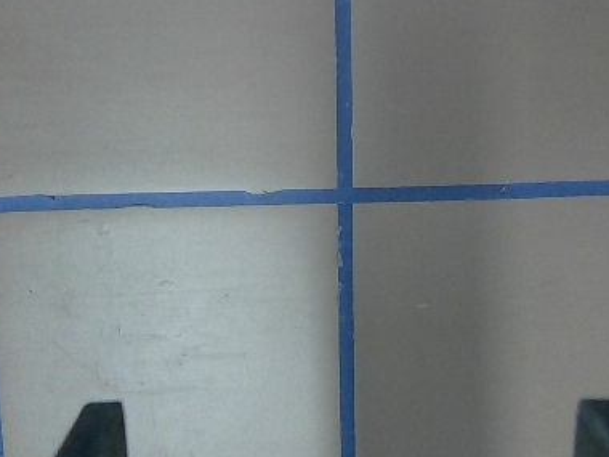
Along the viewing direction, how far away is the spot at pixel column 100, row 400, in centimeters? Estimated at 47.7 centimeters.
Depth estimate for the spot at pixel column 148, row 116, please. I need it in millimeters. About 467 millimeters.
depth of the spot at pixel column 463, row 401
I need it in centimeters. Around 48.4 centimeters.
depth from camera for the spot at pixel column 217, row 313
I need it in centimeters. Approximately 47.8 centimeters.
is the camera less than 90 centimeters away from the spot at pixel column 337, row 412 Yes
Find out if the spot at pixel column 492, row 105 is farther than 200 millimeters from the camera Yes
